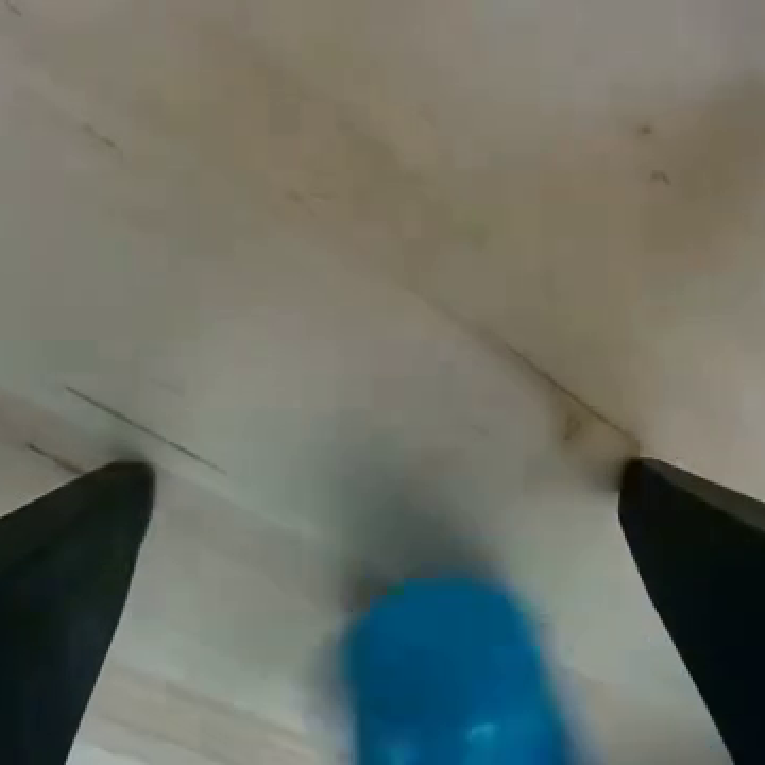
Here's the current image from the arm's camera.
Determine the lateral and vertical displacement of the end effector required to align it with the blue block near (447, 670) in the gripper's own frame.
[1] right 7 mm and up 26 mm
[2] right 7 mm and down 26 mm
[2]
